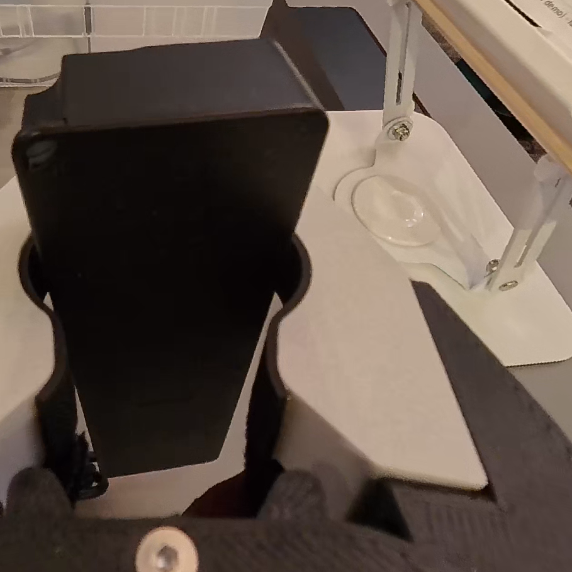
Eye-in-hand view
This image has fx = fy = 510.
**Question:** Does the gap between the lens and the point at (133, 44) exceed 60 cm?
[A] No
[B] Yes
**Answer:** A

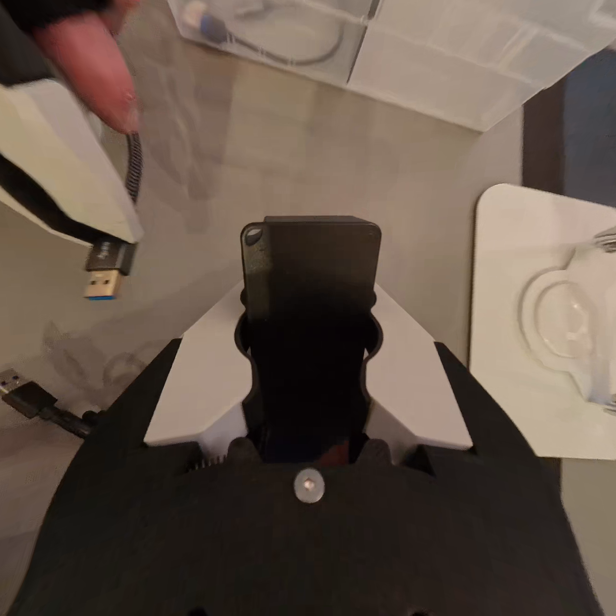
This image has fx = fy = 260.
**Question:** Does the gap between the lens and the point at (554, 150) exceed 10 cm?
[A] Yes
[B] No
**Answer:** A

